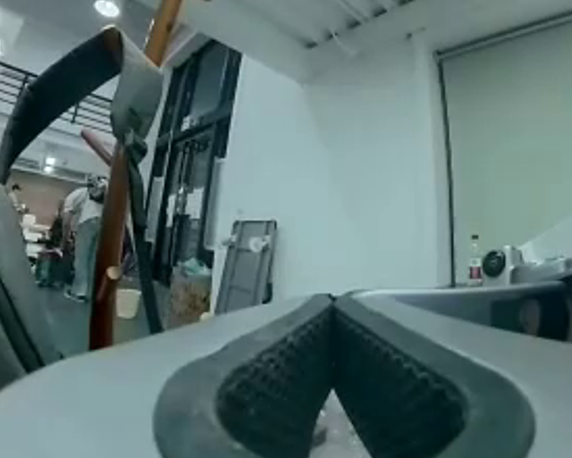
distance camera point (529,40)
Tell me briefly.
Roughly 4.4ft.
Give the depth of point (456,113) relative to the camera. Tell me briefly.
Somewhere near 5.7ft.
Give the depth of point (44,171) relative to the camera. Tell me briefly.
About 17.0ft from the camera.
